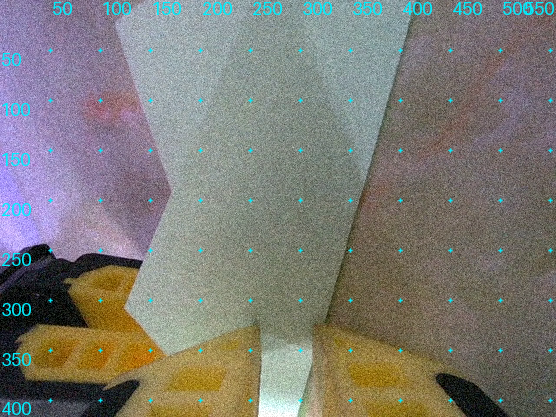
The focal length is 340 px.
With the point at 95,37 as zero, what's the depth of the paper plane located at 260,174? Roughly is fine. -50 mm.
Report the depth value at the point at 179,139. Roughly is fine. 104 mm.
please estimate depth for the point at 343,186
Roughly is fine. 72 mm.
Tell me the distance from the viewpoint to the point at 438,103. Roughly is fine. 54 mm.
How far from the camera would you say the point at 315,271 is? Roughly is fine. 86 mm.
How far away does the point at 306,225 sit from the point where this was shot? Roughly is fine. 82 mm.
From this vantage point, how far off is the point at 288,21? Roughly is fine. 67 mm.
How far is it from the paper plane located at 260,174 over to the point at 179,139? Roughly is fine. 36 mm.
